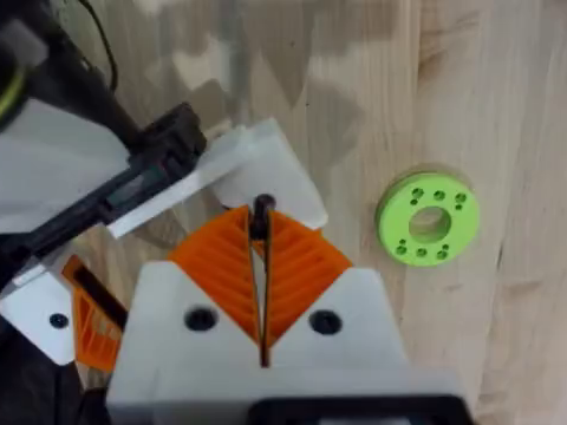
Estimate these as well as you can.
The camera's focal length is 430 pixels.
From the lens, the holder at pixel 398,221 is about 39 cm away.
From the lens, the spot at pixel 265,321 is about 15 cm away.
From the lens, the spot at pixel 239,133 is about 20 cm away.
From the lens, the spot at pixel 396,83 is about 36 cm away.
From the lens, the spot at pixel 447,170 is about 39 cm away.
